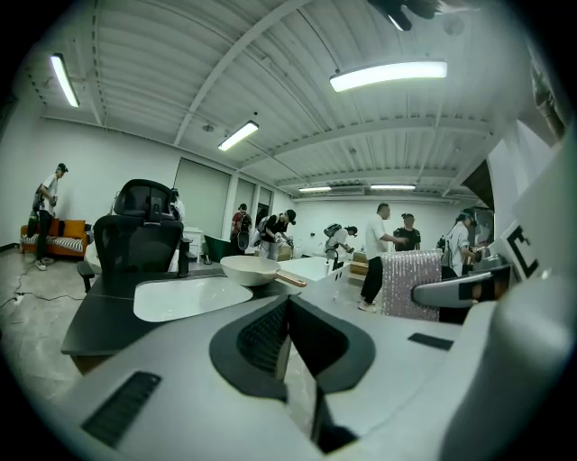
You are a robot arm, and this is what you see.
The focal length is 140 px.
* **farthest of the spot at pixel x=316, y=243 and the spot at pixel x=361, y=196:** The spot at pixel x=316, y=243
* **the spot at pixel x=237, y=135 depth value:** 1.99 meters
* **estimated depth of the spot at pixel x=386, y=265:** 0.18 meters
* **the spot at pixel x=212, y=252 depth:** 3.13 meters
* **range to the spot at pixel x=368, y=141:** 2.08 meters
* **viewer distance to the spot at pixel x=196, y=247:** 2.70 meters
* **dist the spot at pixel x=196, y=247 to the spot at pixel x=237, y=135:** 2.45 meters
